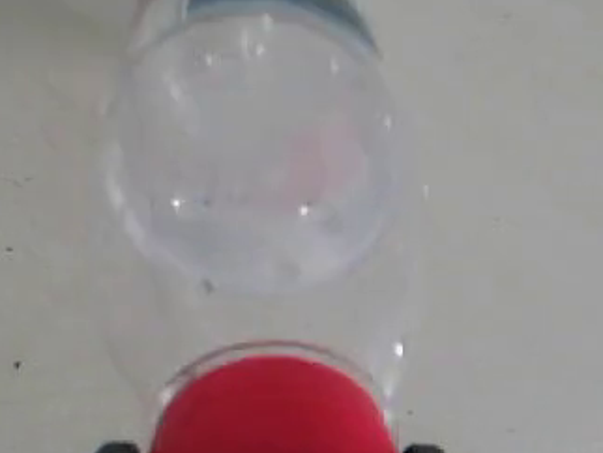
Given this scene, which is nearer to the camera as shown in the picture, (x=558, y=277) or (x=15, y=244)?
(x=15, y=244)

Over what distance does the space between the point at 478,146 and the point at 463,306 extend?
6.0 centimetres

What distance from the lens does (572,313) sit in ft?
1.179

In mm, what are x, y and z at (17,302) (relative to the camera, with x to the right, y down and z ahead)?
(-84, 23, 272)

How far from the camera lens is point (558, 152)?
36.5 cm

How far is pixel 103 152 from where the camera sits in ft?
0.946

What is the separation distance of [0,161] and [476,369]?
0.594 ft

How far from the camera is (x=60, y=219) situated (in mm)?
281

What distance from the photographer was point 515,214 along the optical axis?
35.3 cm

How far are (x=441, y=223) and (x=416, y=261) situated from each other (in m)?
0.018

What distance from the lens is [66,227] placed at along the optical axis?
28.1cm

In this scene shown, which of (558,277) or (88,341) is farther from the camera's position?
(558,277)

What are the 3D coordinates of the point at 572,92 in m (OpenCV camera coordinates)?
(0.107, -0.053, 0.371)

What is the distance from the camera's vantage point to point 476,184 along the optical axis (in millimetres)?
347

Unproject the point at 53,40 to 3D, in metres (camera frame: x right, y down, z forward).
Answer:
(-0.076, -0.057, 0.286)

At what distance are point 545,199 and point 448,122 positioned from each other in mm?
51

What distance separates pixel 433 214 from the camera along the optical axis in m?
0.337

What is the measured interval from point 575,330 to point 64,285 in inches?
7.75

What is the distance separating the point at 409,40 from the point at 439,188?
0.180 feet

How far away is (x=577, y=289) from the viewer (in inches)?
14.23
